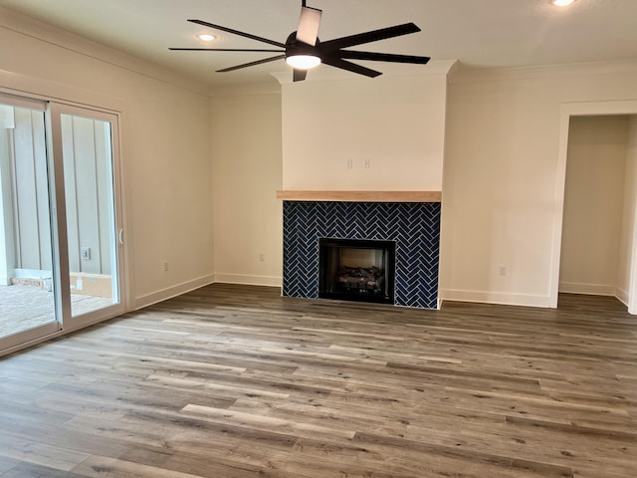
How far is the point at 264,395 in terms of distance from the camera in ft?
9.36

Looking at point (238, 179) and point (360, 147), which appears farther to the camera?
point (238, 179)

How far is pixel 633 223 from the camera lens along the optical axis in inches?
195

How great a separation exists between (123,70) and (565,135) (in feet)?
15.9

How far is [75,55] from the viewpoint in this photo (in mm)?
4012

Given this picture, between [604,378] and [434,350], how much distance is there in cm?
121

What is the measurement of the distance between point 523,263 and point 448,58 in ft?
8.19

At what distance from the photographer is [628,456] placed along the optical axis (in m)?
2.21

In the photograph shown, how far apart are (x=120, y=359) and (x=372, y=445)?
2.17 m

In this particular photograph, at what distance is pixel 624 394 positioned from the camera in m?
2.89

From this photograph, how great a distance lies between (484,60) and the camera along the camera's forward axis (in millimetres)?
4621

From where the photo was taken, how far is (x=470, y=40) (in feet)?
13.1

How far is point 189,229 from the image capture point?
228 inches

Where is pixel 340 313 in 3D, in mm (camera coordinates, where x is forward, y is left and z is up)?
(4824, -246, -816)

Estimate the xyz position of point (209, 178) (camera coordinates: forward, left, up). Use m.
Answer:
(6.20, 1.54, 0.85)

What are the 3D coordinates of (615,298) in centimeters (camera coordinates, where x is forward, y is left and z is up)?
(545, -369, -74)

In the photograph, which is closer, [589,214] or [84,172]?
[84,172]

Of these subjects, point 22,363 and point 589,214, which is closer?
point 22,363

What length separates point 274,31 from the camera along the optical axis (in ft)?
12.6

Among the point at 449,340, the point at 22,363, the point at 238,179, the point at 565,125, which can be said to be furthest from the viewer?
the point at 238,179

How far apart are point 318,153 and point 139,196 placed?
6.91ft

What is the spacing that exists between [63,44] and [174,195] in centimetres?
202

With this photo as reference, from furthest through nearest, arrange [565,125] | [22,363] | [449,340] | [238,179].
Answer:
1. [238,179]
2. [565,125]
3. [449,340]
4. [22,363]
